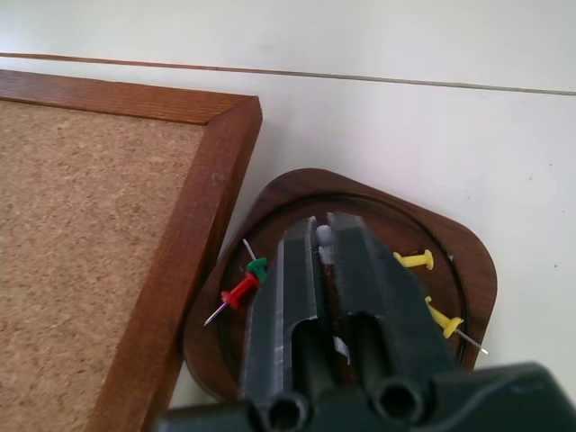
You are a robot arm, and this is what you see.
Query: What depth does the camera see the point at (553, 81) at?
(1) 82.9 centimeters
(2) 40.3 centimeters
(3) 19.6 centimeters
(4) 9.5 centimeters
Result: (3) 19.6 centimeters
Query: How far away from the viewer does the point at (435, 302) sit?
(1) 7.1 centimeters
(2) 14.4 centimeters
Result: (2) 14.4 centimeters
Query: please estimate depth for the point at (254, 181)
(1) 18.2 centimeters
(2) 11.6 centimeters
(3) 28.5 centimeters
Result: (1) 18.2 centimeters
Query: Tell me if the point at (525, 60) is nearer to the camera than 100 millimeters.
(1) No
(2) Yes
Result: (1) No
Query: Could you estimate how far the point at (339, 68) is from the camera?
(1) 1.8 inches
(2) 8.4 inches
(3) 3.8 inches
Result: (2) 8.4 inches
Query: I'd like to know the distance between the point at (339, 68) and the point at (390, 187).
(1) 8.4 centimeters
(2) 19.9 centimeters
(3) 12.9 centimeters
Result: (1) 8.4 centimeters
